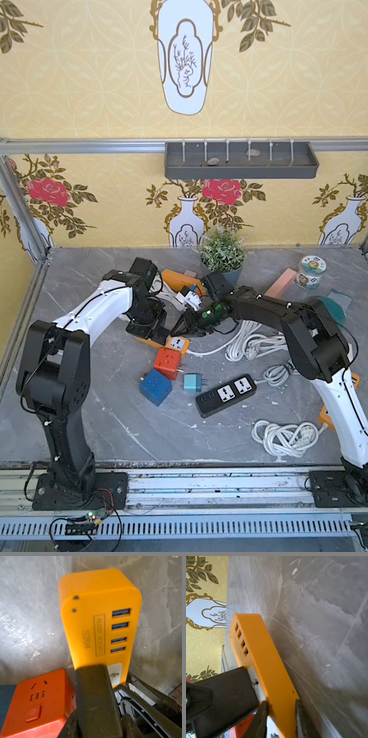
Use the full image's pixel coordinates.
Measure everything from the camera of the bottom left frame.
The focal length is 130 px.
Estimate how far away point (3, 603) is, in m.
0.11
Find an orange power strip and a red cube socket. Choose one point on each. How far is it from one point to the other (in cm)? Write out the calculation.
Orange power strip: pixel (92, 614), depth: about 7.5 cm
Red cube socket: pixel (35, 709), depth: about 12.3 cm
Gap in the image plane: about 9.2 cm
Depth gap = 12.3 - 7.5 = 4.8 cm
Straight-line distance = sqrt(gap in the image plane^2 + depth gap^2) = sqrt(9.2^2 + 4.8^2) = 10.4 cm
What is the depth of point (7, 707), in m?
0.14
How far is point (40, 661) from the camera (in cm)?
14.8
